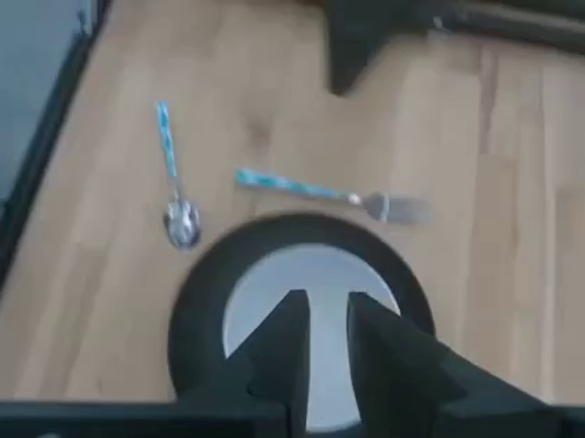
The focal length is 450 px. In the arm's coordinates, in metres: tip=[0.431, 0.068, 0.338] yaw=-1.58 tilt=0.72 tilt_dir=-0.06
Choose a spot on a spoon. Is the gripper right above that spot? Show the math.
Spoon: at (182, 212)
Going straight down, the gripper lands at: (273, 391)
Gap right in the image ~ -0.100 m
Gap up in the image ~ 0.181 m
Image right, in the arm's axes = (cos(yaw), sin(yaw)) = (cos(-1.58), sin(-1.58)) = (-0.009, -1.000)
Image up, in the arm's axes = (-sin(yaw), cos(yaw)) = (1.000, -0.009)
Move = gap right * image right + gap up * image up = -0.100 * (-0.009, -1.000) + 0.181 * (1.000, -0.009) = (0.182, 0.098) m
New position = tip + move = (0.431, 0.068) + (0.182, 0.098) = (0.613, 0.166) m
Distance to move = sqrt(0.182**2 + 0.098**2) = 0.207 m
Lined up (within 0.02 m)? 0.207 >= 0.02, so no
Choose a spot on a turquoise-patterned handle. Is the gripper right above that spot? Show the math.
Turquoise-patterned handle: at (249, 178)
Going straight down, the gripper lands at: (273, 391)
Gap right in the image ~ -0.030 m
Gap up in the image ~ 0.224 m
Image right, in the arm's axes = (cos(yaw), sin(yaw)) = (cos(-1.58), sin(-1.58)) = (-0.009, -1.000)
Image up, in the arm's axes = (-sin(yaw), cos(yaw)) = (1.000, -0.009)
Move = gap right * image right + gap up * image up = -0.030 * (-0.009, -1.000) + 0.224 * (1.000, -0.009) = (0.224, 0.028) m
New position = tip + move = (0.431, 0.068) + (0.224, 0.028) = (0.655, 0.096) m
Distance to move = sqrt(0.224**2 + 0.028**2) = 0.226 m
Lined up (within 0.02 m)? 0.226 >= 0.02, so no
